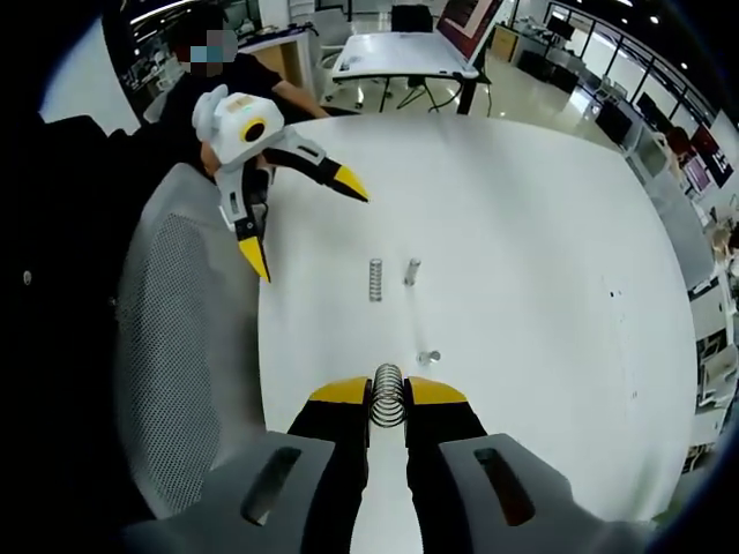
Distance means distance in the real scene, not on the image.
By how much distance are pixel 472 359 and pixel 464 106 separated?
0.65 meters

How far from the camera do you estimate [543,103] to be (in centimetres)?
221.5

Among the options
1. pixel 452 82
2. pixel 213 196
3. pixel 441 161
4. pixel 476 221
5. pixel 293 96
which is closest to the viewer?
pixel 213 196

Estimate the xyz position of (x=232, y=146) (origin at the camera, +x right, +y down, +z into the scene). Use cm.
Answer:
(-13.5, -11.6, 17.4)

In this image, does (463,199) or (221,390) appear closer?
(221,390)

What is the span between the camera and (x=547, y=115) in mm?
2040

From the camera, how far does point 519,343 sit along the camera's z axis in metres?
0.27

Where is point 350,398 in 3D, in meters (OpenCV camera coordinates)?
(-0.012, 0.050, 0.088)

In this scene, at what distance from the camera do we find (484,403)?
0.24 meters

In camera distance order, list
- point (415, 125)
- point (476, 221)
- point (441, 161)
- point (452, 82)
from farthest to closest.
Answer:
point (452, 82) → point (415, 125) → point (441, 161) → point (476, 221)

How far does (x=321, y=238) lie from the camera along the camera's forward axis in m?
0.33

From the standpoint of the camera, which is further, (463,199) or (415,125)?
(415,125)

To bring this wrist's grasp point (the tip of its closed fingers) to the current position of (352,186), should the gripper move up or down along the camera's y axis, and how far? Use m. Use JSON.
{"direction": "up", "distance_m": 0.156}

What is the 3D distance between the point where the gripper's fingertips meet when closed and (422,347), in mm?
159

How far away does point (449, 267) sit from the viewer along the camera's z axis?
12.51 inches

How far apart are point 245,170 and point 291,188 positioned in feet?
0.53

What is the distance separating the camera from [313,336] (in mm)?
279

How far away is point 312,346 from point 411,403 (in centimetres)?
21.3

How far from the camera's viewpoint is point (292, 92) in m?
0.75

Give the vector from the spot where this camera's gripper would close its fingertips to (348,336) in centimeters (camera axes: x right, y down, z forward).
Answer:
(-4.1, 1.4, 15.4)

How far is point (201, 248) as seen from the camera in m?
0.25

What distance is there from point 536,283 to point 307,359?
0.33 m

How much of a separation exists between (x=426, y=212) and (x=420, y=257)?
77 millimetres

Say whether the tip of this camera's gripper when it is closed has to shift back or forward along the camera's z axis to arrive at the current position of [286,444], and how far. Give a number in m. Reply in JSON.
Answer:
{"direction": "back", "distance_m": 0.071}

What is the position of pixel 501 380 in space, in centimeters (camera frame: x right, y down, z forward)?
(15.1, 13.4, 25.6)

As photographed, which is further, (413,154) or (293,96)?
(293,96)

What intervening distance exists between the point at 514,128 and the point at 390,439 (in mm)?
693
